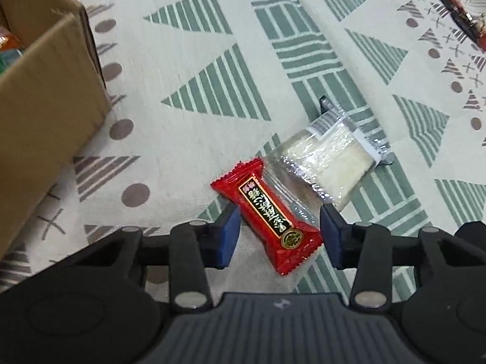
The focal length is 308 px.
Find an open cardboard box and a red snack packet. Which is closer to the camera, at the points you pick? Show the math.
Open cardboard box: pixel (29, 110), depth ≈ 9.4 cm
Red snack packet: pixel (267, 211), depth ≈ 17.4 cm
Depths: 9.4 < 17.4
Closer: open cardboard box
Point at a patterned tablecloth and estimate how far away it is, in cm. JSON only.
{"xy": [218, 36], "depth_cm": 23.9}
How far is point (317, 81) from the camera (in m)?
0.247
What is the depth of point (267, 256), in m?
0.173
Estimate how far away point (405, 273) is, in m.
0.184
